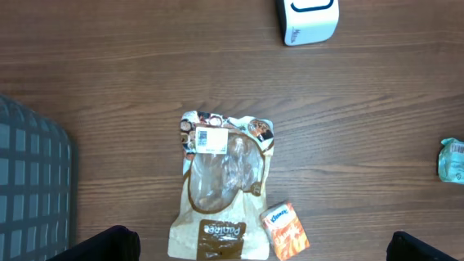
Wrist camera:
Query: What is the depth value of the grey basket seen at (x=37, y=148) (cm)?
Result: 31.4 centimetres.
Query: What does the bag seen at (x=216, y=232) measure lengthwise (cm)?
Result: 22.0 centimetres.
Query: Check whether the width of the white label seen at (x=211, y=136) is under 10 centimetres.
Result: Yes.
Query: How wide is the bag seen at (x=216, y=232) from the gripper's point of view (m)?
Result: 0.132 metres.
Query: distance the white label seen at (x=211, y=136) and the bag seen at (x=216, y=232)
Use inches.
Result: 5.7 inches.
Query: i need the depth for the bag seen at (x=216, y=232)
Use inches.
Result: 15.5 inches.
